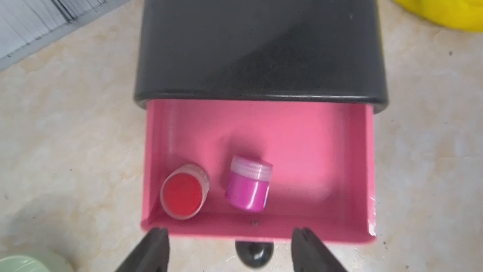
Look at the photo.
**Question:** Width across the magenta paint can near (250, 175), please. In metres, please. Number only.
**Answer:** 0.030

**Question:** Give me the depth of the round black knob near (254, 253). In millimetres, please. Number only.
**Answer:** 166

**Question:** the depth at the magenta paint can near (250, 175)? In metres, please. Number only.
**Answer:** 0.164

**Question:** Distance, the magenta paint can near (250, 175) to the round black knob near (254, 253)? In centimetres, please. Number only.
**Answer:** 5.5

